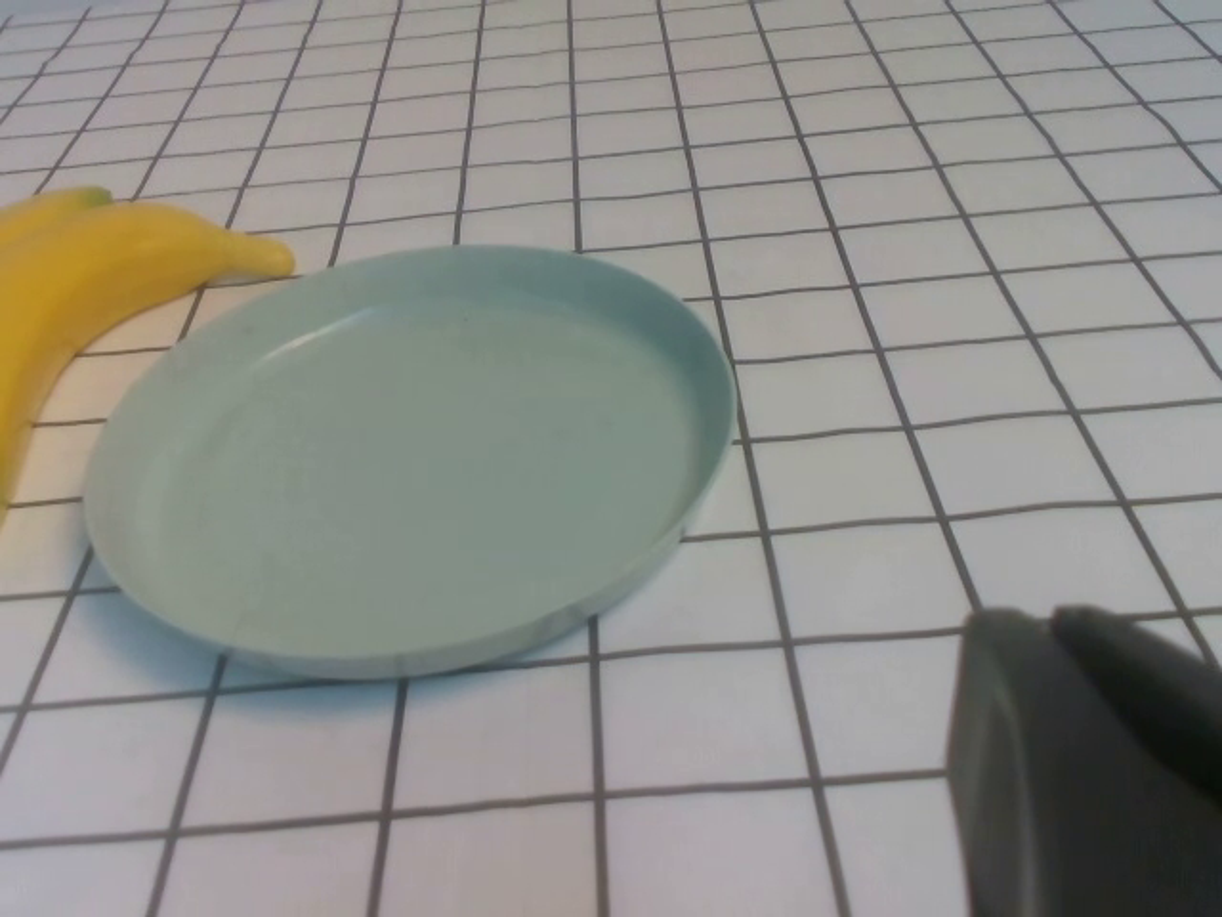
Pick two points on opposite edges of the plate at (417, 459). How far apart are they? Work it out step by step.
Physical size ≈ 18.6 cm
Edges: (87, 518), (733, 410)
Size in the image = √((733 − 87)² + (518 − 410)²) = 655 px
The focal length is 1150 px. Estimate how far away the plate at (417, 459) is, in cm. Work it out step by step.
Distance from the camera = focal length × physical size ÷ size in the image = 1150 × 18.6 ÷ 655 = 32.7 cm
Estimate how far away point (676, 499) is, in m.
0.332
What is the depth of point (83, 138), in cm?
56.0
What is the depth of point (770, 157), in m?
0.486
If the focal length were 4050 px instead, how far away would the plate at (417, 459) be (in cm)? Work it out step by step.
Distance from the camera = focal length × physical size ÷ size in the image = 4050 × 18.6 ÷ 655 = 115.0 cm
